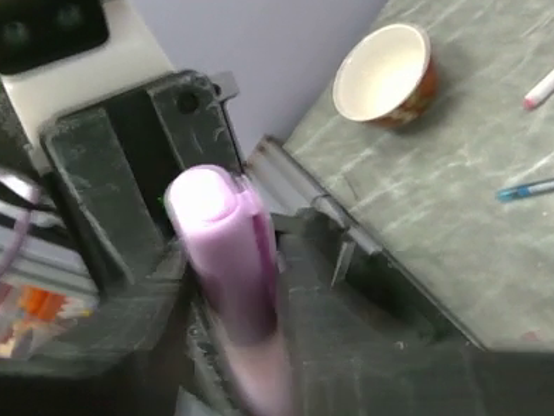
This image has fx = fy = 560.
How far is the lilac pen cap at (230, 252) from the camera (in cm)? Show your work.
True size ≈ 1.8 cm
Edge pixels: (194, 269), (271, 234)
Size in the image = √((271 − 194)² + (269 − 234)²) = 85 px
Distance from the camera = focal length × true size / size in the image = 560 × 1.8 / 85 = 11.9 cm
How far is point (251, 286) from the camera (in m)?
0.118
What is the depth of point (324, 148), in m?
0.701
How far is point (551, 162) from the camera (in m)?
0.481
